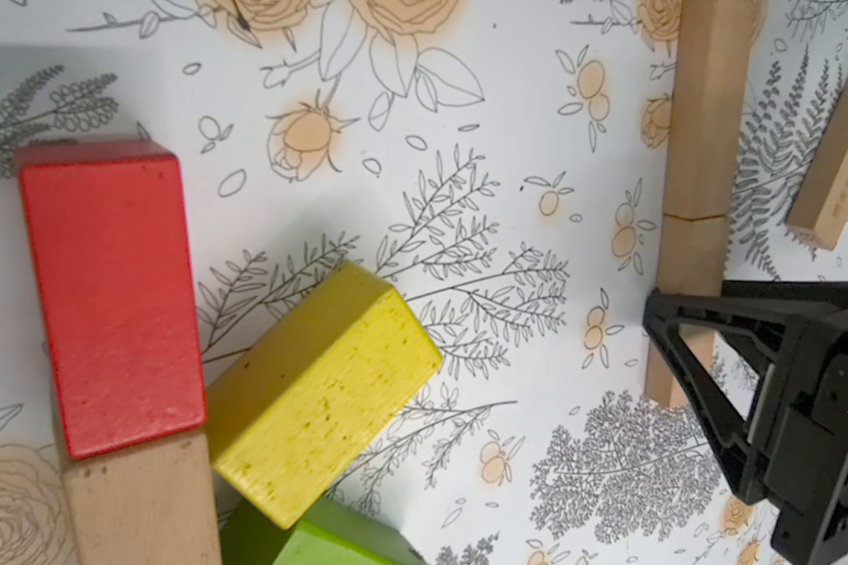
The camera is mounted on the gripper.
The real width of the yellow block at pixel <325, 379> is roughly 3.9 centimeters.
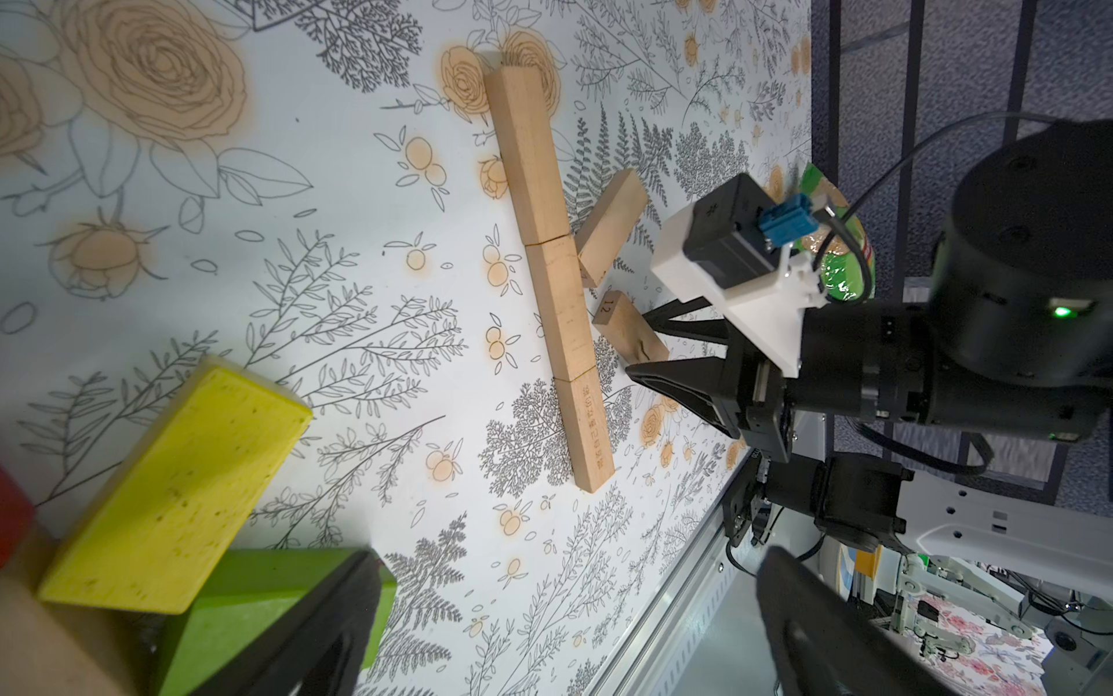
The real width of the plain tan rectangular wooden block at pixel <620, 206> is roughly 2.9 centimeters.
